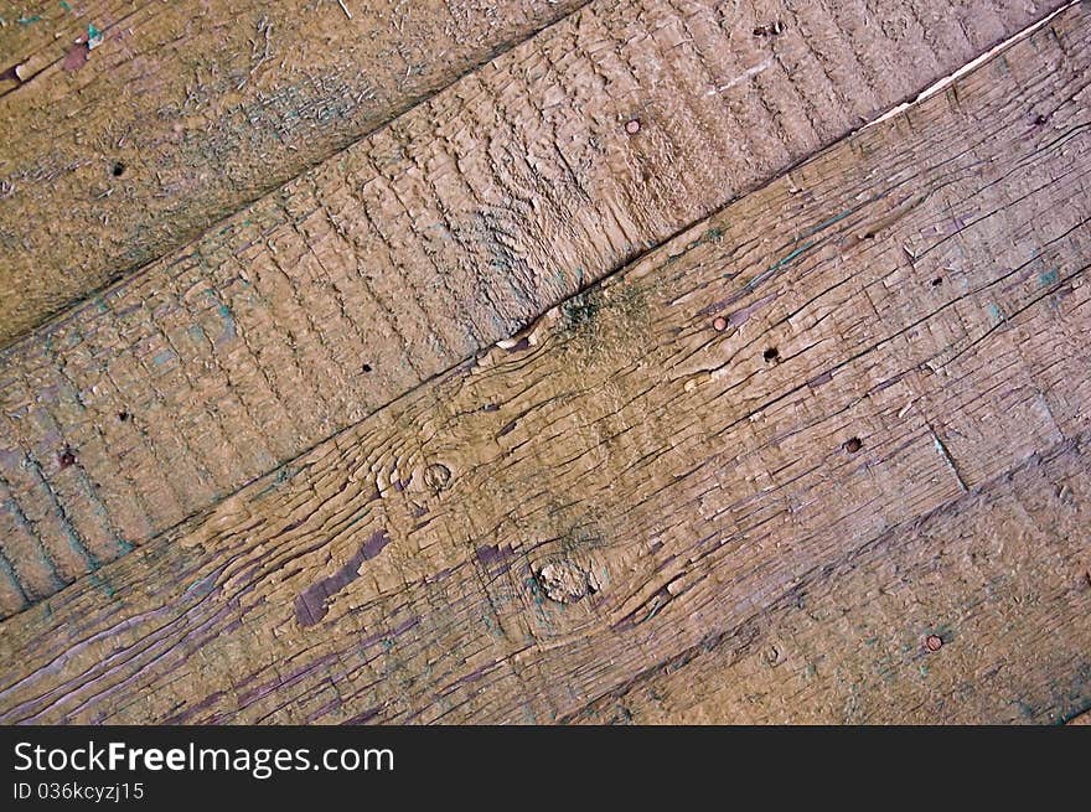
Can you estimate how long the wood knot @ (567,582) is?
A) 2.5 in B) 1.2 in C) 11.6 in D) 5.4 in
Answer:
B)
So how far away from us is the wood knot @ (567,582) in this picture?
A) 22.1 in B) 15.2 in
Answer:
A)
